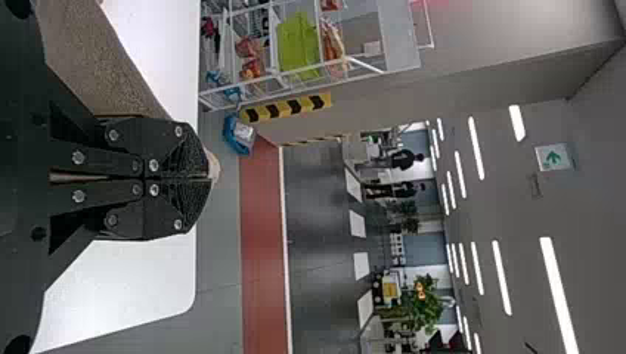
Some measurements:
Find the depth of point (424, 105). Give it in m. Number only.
2.69

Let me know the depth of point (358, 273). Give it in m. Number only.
6.88

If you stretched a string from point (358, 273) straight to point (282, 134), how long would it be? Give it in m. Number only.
4.67

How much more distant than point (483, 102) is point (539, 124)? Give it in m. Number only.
0.65

